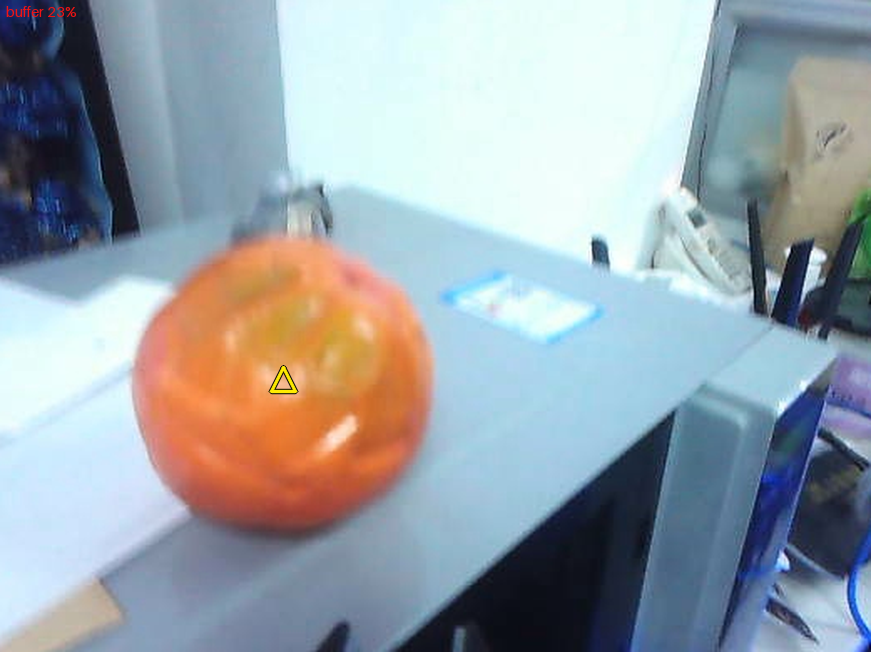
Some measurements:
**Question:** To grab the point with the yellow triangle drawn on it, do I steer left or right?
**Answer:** Left.

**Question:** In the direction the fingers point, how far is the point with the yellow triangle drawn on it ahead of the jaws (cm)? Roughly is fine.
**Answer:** 8 cm.

